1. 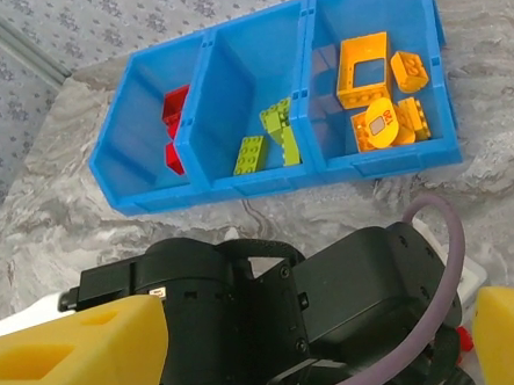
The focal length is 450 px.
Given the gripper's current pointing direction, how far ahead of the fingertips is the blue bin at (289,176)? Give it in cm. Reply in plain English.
Something like 37.9 cm.
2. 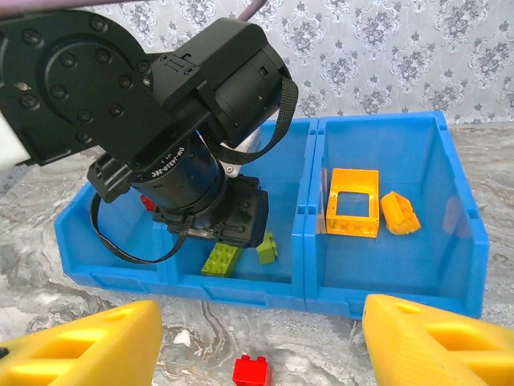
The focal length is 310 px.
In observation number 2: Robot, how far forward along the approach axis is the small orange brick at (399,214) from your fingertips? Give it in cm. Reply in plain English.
The small orange brick at (399,214) is 26.8 cm ahead.
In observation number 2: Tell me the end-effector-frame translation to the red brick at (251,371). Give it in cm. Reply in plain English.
Travel 0.7 cm left, 20.4 cm down and 12.4 cm forward.
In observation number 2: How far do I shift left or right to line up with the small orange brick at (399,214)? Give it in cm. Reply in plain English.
17.4 cm right, approximately.
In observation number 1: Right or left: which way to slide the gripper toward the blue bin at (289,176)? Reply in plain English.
I'm going with left.
